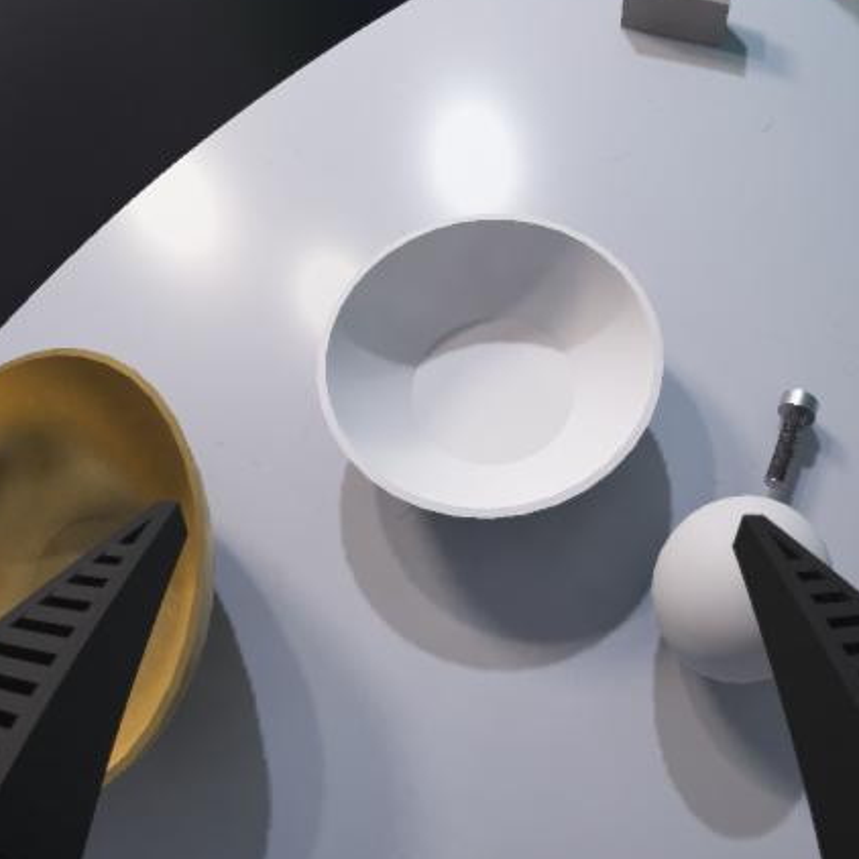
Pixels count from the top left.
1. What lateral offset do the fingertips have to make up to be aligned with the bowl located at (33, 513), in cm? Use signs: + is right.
-18.5
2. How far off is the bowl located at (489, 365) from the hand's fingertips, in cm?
14.2
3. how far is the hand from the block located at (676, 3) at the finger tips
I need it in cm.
34.3
